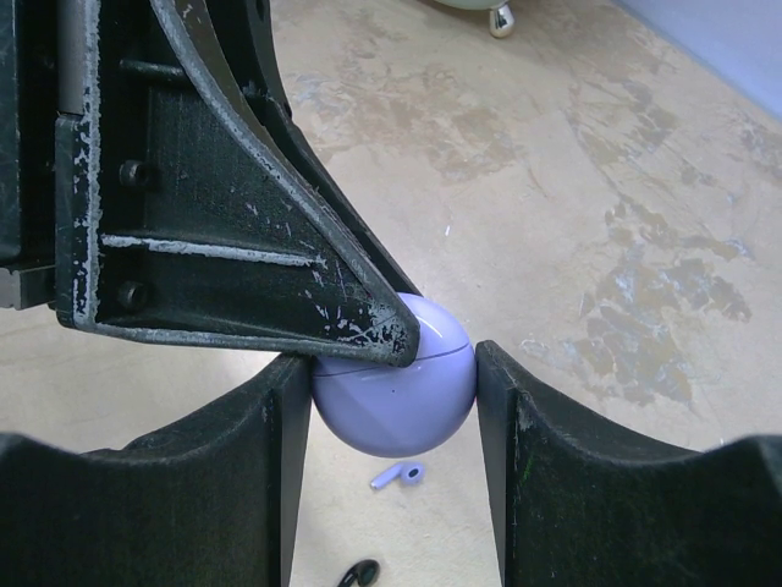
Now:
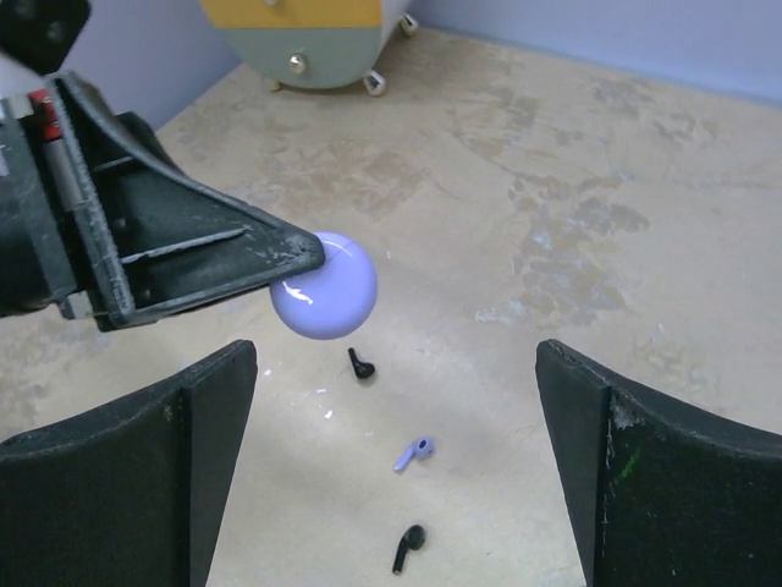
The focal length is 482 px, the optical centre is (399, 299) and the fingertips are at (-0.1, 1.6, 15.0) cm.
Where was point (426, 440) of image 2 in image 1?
[419, 469]
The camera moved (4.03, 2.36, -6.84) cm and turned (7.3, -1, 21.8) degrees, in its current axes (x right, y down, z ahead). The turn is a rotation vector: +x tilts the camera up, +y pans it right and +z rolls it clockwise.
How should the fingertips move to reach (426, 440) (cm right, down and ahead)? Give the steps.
Match in image 1: (419, 469)
Lens distortion: small
Corrected for the turn = (419, 469) rotated by (-7.3, 1, -21.8) degrees = (506, 518)
Disparity in x = 506 − 426 = 80 px
Pixels from centre = 506 − 399 = 107 px
Depth = (focal length × move right − pixels from centre × move ahead) / disparity = (482 × 4.03 − 107 × (-6.84)) / 80 = (1942.46 − (-731.88)) / 80 = 2674.34 / 80 = 33.4 cm
Right of the camera = (x − centre x) × depth / focal length = (426 − 399) × 33.4 / 482 = 1.9 cm
Down from the camera = (y − centre y) × depth / focal length = (440 − 299) × 33.4 / 482 = 9.8 cm
From the fingertips = (right, down, depth) − fingertips = (1.9, 9.8, 33.4) − (-0.1, 1.6, 15.0) = (2.0, 8.2, 18.4) cm
Would the fingertips close on that exact spot? no
